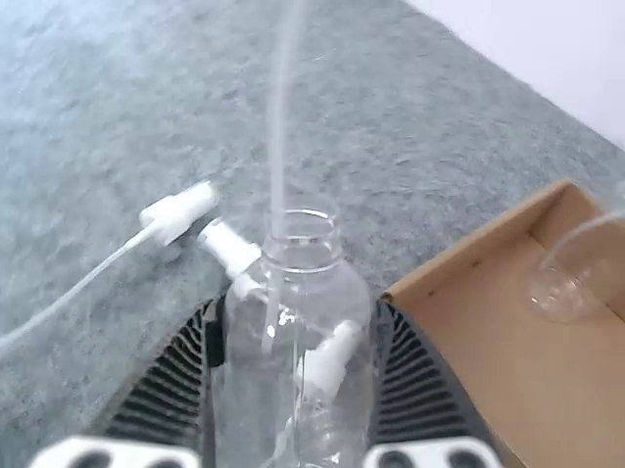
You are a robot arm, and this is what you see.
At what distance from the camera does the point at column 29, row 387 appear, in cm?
About 23.3 cm.
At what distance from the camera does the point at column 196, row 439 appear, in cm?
About 8.2 cm.
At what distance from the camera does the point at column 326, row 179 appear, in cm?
About 36.4 cm.
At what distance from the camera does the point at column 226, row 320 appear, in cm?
About 12.2 cm.
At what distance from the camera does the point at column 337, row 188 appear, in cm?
About 36.1 cm.
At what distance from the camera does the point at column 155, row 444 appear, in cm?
About 7.9 cm.
